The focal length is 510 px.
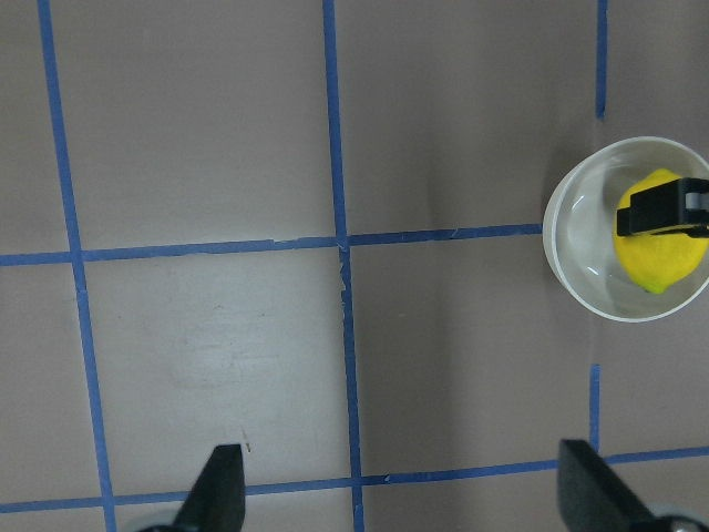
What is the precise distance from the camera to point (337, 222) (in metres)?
0.47

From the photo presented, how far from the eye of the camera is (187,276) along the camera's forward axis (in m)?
0.47

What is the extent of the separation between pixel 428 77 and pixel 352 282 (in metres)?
0.20

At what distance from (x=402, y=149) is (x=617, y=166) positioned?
0.645 feet

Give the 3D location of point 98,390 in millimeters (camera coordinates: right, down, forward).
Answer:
(-243, 115, 481)

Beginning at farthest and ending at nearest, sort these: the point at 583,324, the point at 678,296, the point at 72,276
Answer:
the point at 583,324 → the point at 72,276 → the point at 678,296

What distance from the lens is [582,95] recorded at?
467 mm

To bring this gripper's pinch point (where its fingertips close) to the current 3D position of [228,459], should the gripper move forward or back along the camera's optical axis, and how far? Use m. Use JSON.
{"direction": "back", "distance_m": 0.026}

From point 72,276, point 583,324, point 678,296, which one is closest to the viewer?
point 678,296

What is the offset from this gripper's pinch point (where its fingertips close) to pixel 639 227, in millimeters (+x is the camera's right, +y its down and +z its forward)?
(182, -85, 192)

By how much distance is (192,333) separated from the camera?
47.9 cm

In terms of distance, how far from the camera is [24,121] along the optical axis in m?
0.44

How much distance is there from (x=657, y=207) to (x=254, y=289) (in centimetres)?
32.9

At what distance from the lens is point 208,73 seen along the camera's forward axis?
44.7cm

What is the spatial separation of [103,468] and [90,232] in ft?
0.74

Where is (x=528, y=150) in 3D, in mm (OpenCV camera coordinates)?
(157, -108, 472)

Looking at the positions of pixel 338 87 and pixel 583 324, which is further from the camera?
pixel 583 324

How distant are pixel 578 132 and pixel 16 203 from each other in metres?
0.51

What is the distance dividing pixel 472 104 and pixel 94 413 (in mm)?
453

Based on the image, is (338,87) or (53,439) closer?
(338,87)

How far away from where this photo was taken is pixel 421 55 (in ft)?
1.49

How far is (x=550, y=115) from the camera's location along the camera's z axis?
0.47m

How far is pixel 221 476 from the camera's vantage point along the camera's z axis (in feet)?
0.41

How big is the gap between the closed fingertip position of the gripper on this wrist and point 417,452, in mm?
373

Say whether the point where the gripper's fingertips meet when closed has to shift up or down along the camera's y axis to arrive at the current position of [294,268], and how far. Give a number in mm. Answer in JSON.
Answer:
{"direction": "up", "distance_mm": 57}

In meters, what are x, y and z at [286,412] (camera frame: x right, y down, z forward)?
(-0.068, 0.139, 0.495)
